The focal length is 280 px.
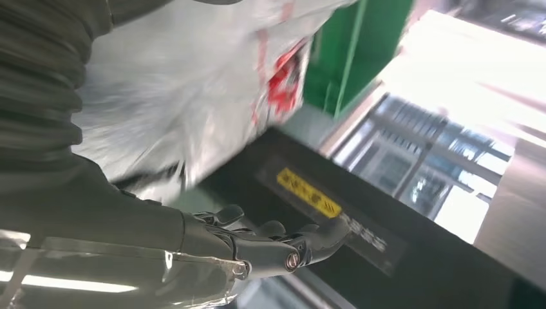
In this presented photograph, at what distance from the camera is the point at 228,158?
14.70 inches

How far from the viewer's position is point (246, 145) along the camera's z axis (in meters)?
0.387

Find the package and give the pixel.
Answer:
[193, 84]
